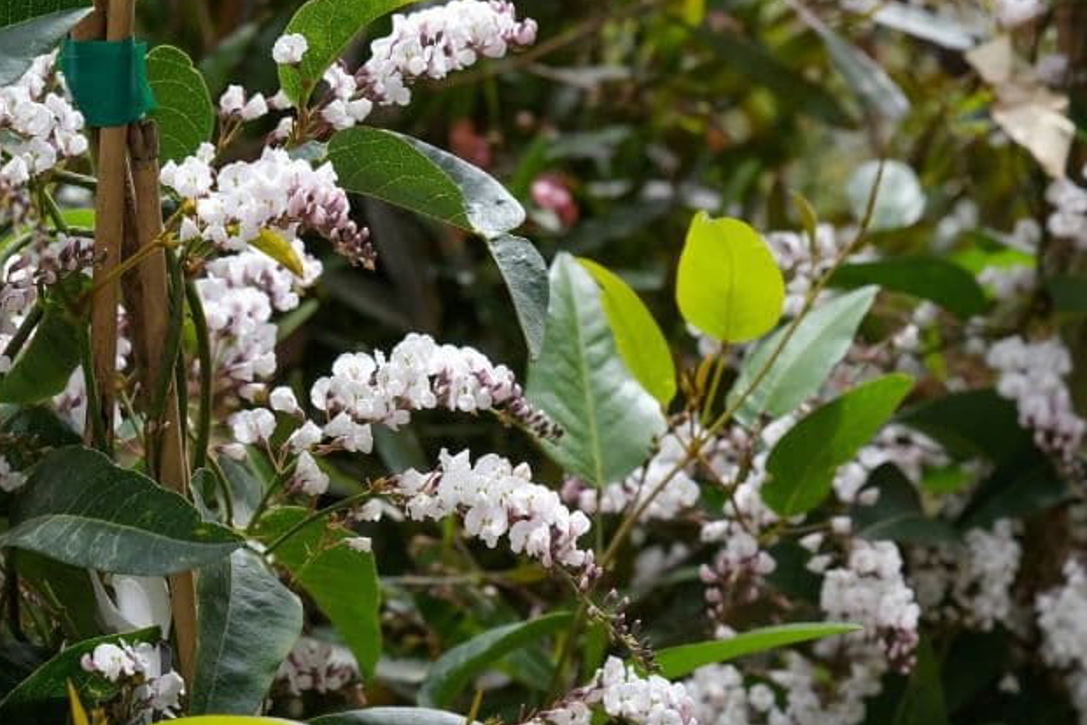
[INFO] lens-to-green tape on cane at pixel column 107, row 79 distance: 80.1 cm
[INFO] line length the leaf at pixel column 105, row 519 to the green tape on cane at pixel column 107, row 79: 13.4 cm
